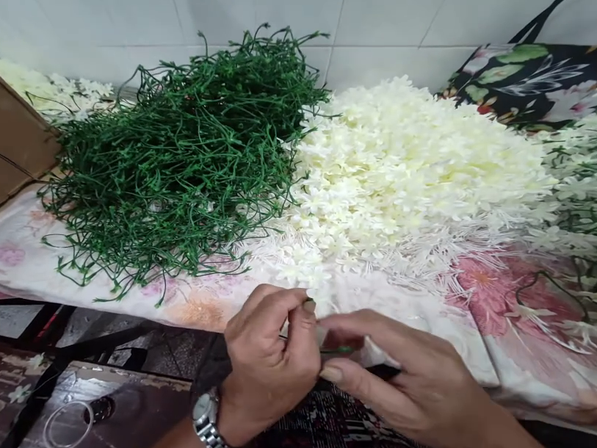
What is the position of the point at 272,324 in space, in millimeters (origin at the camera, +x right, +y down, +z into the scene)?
(-17, 84, 146)

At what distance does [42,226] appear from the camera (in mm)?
261

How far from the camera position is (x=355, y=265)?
282 mm

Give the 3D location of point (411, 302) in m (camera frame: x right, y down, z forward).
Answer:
(0.112, 0.106, 0.266)

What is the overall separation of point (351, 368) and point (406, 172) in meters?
0.248

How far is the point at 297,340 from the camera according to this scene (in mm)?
155

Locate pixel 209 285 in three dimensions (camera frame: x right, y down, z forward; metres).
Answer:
(-0.098, 0.091, 0.245)

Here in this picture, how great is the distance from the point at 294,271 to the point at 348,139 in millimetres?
240

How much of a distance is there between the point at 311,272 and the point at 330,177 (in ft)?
0.513

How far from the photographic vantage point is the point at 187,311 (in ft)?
0.738

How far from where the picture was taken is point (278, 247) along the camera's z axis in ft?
0.910

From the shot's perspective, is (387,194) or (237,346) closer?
(237,346)

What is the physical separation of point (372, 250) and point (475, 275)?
0.113 m

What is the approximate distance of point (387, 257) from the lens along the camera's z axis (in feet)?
0.932

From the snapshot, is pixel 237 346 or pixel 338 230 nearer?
pixel 237 346

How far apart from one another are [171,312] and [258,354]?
141 millimetres

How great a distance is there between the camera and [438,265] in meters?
0.279

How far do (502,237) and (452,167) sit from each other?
124mm

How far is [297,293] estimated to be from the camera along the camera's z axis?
16.7 centimetres

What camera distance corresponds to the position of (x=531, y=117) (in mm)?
455
